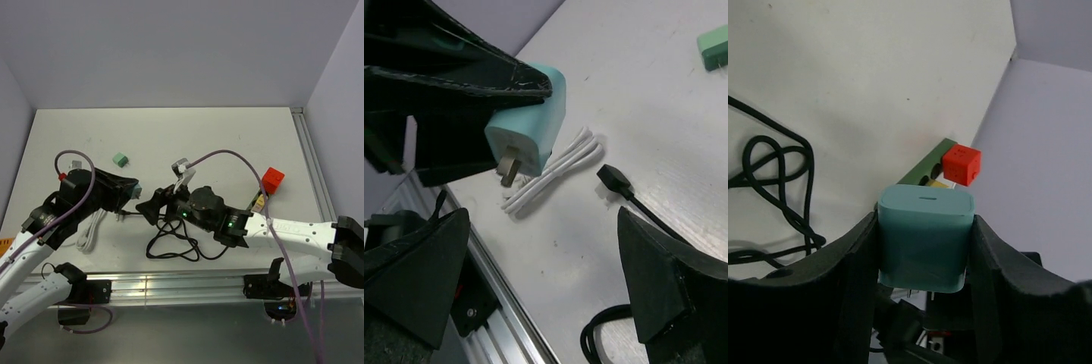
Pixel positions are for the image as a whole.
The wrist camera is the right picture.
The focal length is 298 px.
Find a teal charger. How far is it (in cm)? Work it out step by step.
Position in the image: (924, 243)
Endpoints: (919, 289), (928, 186)
Span in the image = √((928 - 919)² + (289 - 186)²) = 103 px
True span ≈ 4.8 cm
Distance = focal length × true span / span in the image = 298 × 4.8 / 103 = 13.9 cm
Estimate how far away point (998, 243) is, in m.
0.102
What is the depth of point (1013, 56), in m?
0.900
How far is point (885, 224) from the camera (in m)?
0.125
